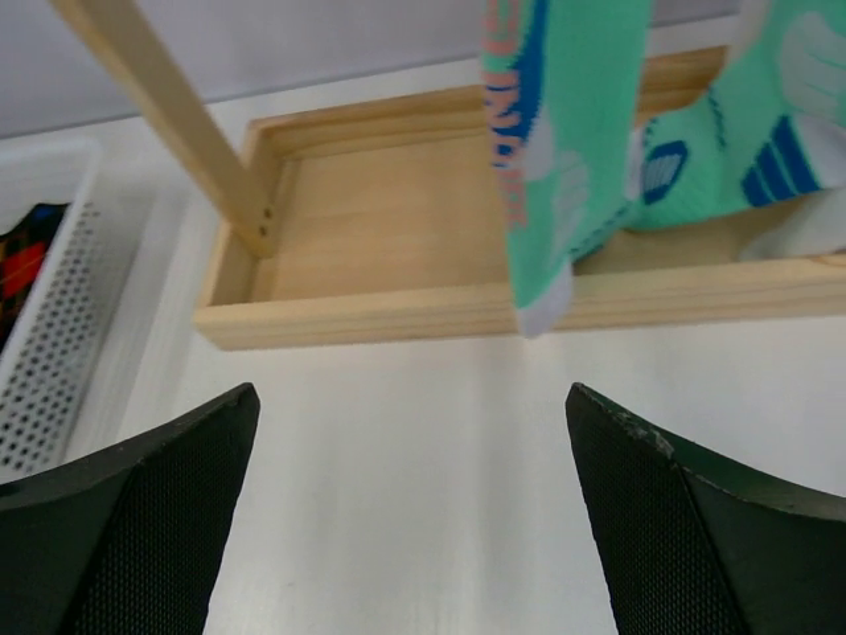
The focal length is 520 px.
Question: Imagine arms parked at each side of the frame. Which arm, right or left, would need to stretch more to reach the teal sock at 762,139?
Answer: Left

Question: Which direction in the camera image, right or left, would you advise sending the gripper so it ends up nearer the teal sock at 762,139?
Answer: Right

